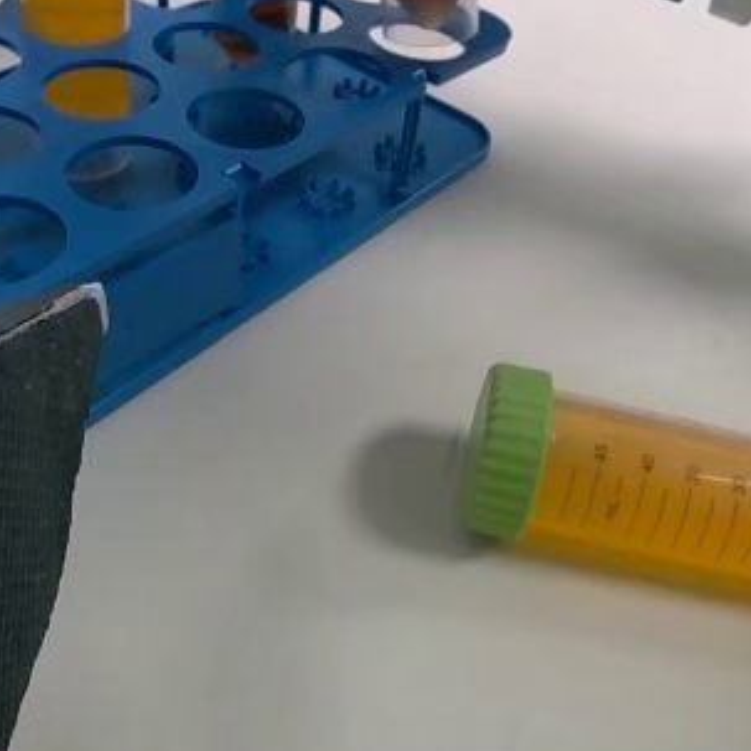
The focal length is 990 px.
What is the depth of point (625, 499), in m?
0.183
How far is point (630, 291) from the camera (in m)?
0.269
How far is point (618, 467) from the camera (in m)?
0.184
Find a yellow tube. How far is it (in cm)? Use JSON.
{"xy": [573, 479], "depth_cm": 18.3}
